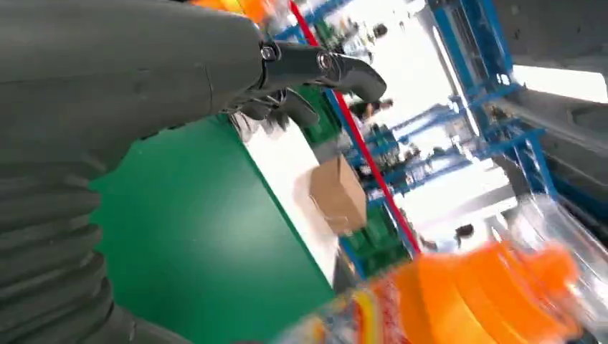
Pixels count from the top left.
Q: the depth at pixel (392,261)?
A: It's 2.84 m away.
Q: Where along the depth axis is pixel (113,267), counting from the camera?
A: Its depth is about 0.37 m.
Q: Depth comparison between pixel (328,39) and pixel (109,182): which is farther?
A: I'd go with pixel (328,39).
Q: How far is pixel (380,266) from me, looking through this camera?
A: 2.87 m, roughly.
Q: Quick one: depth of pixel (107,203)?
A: The depth is 0.40 m.
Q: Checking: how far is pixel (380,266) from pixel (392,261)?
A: Roughly 0.12 m in a straight line.
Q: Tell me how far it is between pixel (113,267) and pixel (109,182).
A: About 0.12 m.
